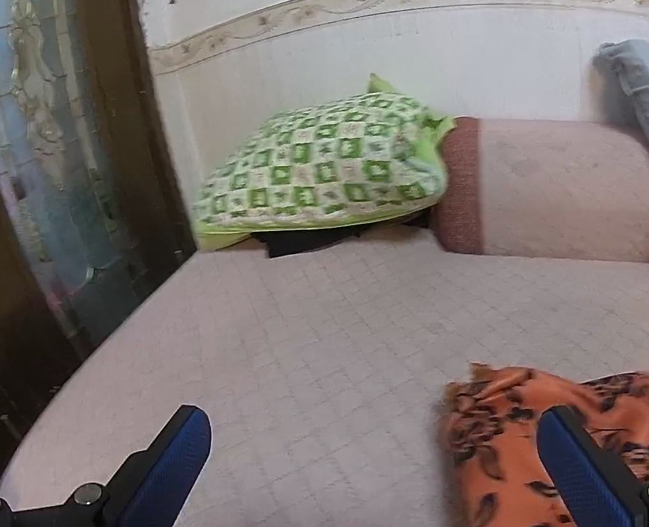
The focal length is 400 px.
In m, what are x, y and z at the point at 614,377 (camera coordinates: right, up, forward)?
(0.269, -0.103, 0.289)

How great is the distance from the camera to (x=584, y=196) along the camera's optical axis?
2.045 ft

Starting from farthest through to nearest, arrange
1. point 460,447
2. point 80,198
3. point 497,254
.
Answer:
1. point 80,198
2. point 497,254
3. point 460,447

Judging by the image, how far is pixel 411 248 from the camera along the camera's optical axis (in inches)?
29.96

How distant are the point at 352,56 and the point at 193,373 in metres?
0.874

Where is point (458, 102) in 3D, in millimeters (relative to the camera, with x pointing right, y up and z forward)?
(332, 421, 926)

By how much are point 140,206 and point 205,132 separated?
0.330 m

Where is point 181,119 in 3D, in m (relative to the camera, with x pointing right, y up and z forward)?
(-0.498, 0.498, 1.255)

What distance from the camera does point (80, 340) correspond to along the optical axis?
3.114 feet

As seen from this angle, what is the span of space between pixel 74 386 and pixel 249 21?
1047 mm

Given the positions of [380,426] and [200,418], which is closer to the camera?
[200,418]

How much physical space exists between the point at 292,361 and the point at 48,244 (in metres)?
0.795

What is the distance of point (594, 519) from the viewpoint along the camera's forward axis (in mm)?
61

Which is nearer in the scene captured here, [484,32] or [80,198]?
[484,32]

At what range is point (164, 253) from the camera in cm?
127.1

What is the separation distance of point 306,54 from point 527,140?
649 mm

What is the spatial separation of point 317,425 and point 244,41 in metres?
1.095

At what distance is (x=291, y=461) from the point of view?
375 mm

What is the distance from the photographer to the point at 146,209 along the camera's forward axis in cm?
119.3

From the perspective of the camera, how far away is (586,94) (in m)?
0.775

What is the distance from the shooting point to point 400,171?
24.72 inches

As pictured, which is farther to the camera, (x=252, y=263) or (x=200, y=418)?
(x=252, y=263)

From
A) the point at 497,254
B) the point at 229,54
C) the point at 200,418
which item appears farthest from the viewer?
the point at 229,54
